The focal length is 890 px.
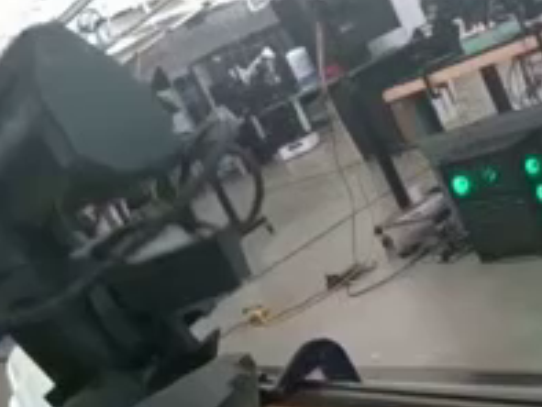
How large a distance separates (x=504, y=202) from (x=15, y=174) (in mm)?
3343

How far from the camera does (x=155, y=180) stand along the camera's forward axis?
41.5 cm

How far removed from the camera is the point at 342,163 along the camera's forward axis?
5.04m

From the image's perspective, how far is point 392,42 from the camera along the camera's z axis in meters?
4.35

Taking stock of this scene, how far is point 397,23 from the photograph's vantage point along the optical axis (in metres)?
4.44

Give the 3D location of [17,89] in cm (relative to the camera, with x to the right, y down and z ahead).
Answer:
(-10.1, -4.6, 38.7)

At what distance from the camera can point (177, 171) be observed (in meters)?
0.42

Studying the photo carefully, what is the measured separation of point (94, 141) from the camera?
1.236 ft

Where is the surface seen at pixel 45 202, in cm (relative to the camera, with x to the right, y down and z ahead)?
(-9.2, 0.0, 39.4)

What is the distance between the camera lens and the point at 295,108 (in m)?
5.04

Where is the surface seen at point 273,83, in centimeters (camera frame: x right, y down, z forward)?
(3.9, -66.3, 506.5)

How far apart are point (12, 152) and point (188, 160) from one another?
73 mm

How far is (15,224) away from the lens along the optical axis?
1.357ft

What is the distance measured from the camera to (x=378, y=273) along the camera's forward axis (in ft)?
14.81
